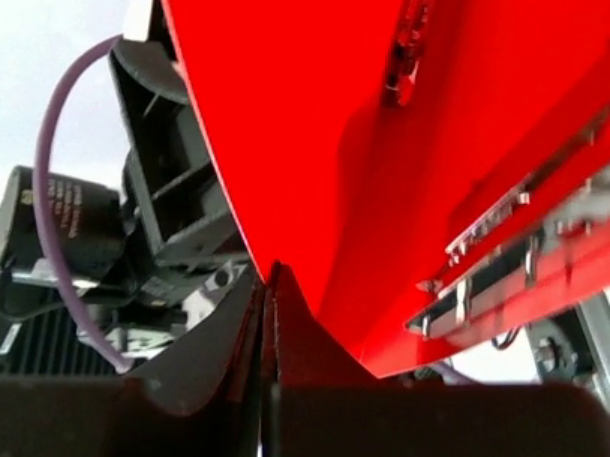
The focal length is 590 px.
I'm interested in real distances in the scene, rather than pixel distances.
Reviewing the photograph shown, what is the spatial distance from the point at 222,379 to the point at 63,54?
59.7 cm

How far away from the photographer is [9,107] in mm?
637

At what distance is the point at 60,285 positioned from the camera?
0.287 meters

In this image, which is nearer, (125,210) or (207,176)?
(207,176)

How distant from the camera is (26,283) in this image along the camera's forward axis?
0.312 metres

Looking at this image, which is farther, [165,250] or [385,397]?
[165,250]

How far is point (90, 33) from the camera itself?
0.570 metres

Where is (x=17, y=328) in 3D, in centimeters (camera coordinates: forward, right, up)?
(77.6, -38.3, -13.4)

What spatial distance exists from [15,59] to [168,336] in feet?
1.272

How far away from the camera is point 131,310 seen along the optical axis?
0.352 metres

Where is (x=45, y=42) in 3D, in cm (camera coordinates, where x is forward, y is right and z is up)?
(57.4, -25.9, 18.6)

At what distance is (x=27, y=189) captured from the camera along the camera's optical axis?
28.5 cm

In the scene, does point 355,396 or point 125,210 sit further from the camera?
point 125,210

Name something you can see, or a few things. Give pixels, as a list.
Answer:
- thin red cover [490, 38]

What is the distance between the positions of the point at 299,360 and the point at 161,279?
250mm

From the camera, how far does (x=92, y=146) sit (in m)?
0.676

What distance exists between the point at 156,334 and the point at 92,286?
52 mm

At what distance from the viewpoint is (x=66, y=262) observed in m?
0.296
